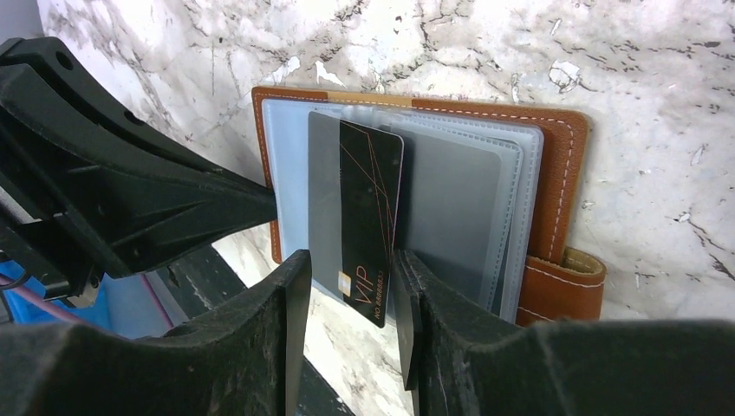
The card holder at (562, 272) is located 0.075 metres from the end effector's fingertips.
